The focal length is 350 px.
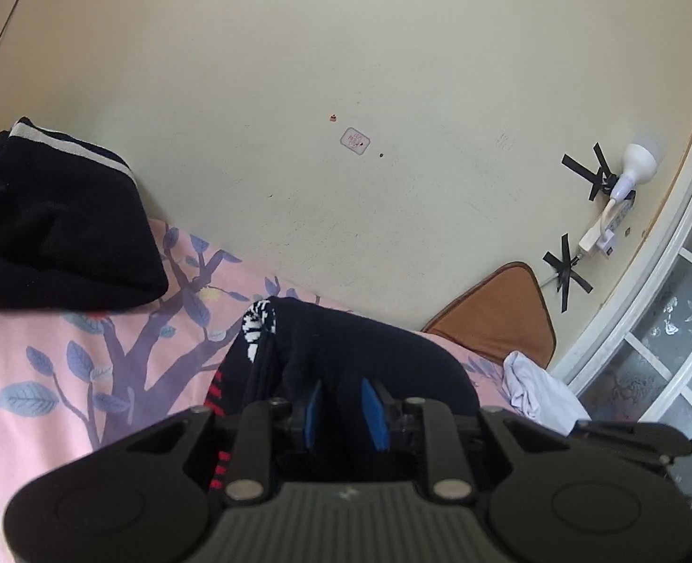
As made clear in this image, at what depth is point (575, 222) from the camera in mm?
513

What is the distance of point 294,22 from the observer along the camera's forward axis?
28.3cm

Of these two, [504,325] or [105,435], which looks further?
[504,325]

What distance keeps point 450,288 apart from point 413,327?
82mm

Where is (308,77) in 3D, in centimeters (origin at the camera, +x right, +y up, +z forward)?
(-3.9, 21.1, 31.7)

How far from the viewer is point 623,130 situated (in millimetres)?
437

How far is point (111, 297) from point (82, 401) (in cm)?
8.3

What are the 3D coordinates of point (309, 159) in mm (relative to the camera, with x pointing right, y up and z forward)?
(-39, 132, 362)

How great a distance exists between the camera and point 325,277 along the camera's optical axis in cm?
43.9

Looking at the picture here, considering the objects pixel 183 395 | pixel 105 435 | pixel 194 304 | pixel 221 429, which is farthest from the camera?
pixel 194 304

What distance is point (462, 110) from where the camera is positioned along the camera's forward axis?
0.374 metres

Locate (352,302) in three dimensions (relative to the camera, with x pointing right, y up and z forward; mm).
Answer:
(9, -28, 469)

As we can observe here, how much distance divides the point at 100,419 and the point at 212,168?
0.897 feet

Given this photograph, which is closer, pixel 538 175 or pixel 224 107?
pixel 224 107

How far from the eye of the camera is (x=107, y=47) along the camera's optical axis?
23.5 centimetres

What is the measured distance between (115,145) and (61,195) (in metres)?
0.122

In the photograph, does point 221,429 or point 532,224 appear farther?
point 532,224

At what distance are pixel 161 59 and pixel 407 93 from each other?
0.877ft

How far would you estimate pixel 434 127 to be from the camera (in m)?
0.378

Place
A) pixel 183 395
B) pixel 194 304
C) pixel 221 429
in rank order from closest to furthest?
pixel 221 429 < pixel 183 395 < pixel 194 304

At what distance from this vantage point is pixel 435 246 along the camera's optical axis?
45.9 centimetres

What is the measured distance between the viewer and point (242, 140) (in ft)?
1.092

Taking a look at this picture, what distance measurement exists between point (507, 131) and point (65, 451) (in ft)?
1.756
